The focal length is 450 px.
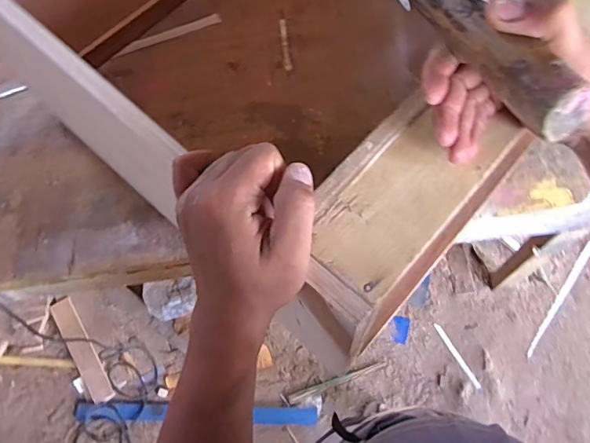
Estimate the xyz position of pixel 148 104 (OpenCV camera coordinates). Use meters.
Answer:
(-0.312, -0.249, 0.980)

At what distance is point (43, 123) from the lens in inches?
38.41

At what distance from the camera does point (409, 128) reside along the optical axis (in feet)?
1.145

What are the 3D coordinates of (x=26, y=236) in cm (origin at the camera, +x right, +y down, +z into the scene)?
(-49.1, 2.8, 84.9)

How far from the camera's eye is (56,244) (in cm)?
85.4

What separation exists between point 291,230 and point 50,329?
4.822ft

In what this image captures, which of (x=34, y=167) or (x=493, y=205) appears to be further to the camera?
(x=34, y=167)

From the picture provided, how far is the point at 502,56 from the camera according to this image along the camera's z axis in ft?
0.817

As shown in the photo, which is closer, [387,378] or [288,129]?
[288,129]

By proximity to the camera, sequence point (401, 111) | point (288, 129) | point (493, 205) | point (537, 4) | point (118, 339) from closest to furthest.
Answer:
point (537, 4) → point (401, 111) → point (493, 205) → point (288, 129) → point (118, 339)

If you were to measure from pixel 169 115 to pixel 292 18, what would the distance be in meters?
0.374

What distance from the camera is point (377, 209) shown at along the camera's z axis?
1.076 feet

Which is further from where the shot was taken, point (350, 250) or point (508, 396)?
point (508, 396)

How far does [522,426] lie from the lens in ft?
4.288

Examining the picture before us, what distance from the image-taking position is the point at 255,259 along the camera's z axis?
27.8 cm

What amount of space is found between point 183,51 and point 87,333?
98.3 centimetres

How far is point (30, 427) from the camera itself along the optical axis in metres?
1.477

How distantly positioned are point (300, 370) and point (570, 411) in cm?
81.0

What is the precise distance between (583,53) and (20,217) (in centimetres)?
93.3

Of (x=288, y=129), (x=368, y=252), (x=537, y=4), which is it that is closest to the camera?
(x=537, y=4)

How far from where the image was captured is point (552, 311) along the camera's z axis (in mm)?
1401

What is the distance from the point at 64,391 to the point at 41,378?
9.2 cm

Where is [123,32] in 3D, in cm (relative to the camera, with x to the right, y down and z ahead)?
(-36.6, -40.4, 98.3)
